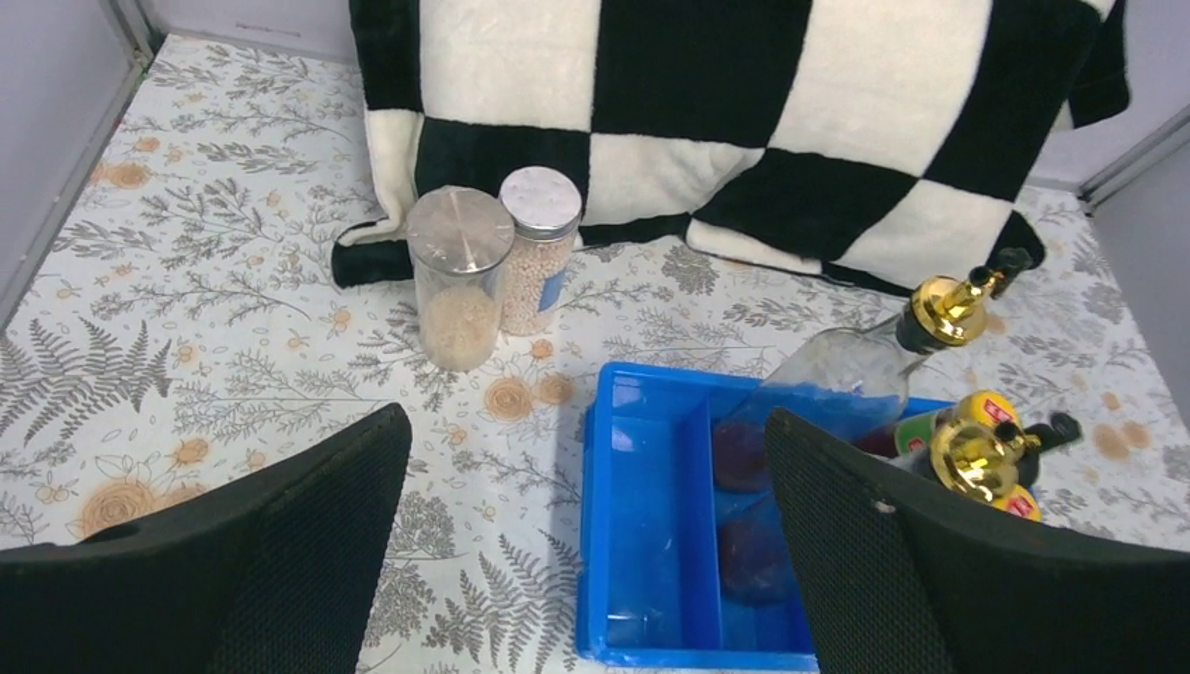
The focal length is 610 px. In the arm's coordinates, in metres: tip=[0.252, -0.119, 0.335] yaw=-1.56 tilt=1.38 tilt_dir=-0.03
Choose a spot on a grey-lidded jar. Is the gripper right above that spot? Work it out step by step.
Grey-lidded jar: at (539, 193)
Going straight down, the gripper lands at: (503, 585)
Gap right in the image: about -0.002 m
Gap up in the image: about 0.236 m
Image right, in the arm's axes = (cos(yaw), sin(yaw)) = (cos(-1.56), sin(-1.56)) = (0.011, -1.000)
Image up, in the arm's axes = (-sin(yaw), cos(yaw)) = (1.000, 0.011)
Move = gap right * image right + gap up * image up = -0.002 * (0.011, -1.000) + 0.236 * (1.000, 0.011) = (0.236, 0.005) m
New position = tip + move = (0.252, -0.119) + (0.236, 0.005) = (0.488, -0.114) m
Length of the move = sqrt(0.236^2 + 0.005^2) = 0.236 m
Lined up (within 0.02 m)? 0.236 >= 0.02, so no
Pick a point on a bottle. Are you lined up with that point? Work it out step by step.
Bottle: at (841, 382)
Going straight down, the gripper lands at: (503, 585)
Gap right in the image: about 0.171 m
Gap up in the image: about 0.088 m
Image right, in the arm's axes = (cos(yaw), sin(yaw)) = (cos(-1.56), sin(-1.56)) = (0.011, -1.000)
Image up, in the arm's axes = (-sin(yaw), cos(yaw)) = (1.000, 0.011)
Move = gap right * image right + gap up * image up = 0.171 * (0.011, -1.000) + 0.088 * (1.000, 0.011) = (0.090, -0.170) m
New position = tip + move = (0.252, -0.119) + (0.090, -0.170) = (0.342, -0.289) m
Length of the move = sqrt(0.090^2 + (-0.170)^2) = 0.192 m
Lined up (within 0.02 m)? 0.192 >= 0.02, so no
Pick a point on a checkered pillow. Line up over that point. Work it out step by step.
Checkered pillow: at (803, 132)
Going straight down, the gripper lands at: (503, 585)
Gap right in the image: about 0.204 m
Gap up in the image: about 0.324 m
Image right, in the arm's axes = (cos(yaw), sin(yaw)) = (cos(-1.56), sin(-1.56)) = (0.011, -1.000)
Image up, in the arm's axes = (-sin(yaw), cos(yaw)) = (1.000, 0.011)
Move = gap right * image right + gap up * image up = 0.204 * (0.011, -1.000) + 0.324 * (1.000, 0.011) = (0.326, -0.200) m
New position = tip + move = (0.252, -0.119) + (0.326, -0.200) = (0.578, -0.319) m
Length of the move = sqrt(0.326^2 + (-0.200)^2) = 0.382 m
Already lined up (within 0.02 m)? 0.382 >= 0.02, so no
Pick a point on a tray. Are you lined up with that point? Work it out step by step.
Tray: at (658, 621)
Going straight down, the gripper lands at: (503, 585)
Gap right in the image: about 0.114 m
Gap up in the image: about -0.023 m
Image right, in the arm's axes = (cos(yaw), sin(yaw)) = (cos(-1.56), sin(-1.56)) = (0.011, -1.000)
Image up, in the arm's axes = (-sin(yaw), cos(yaw)) = (1.000, 0.011)
Move = gap right * image right + gap up * image up = 0.114 * (0.011, -1.000) + (-0.023) * (1.000, 0.011) = (-0.022, -0.114) m
New position = tip + move = (0.252, -0.119) + (-0.022, -0.114) = (0.230, -0.233) m
Length of the move = sqrt((-0.022)^2 + (-0.114)^2) = 0.116 m
Lined up (within 0.02 m)? 0.116 >= 0.02, so no
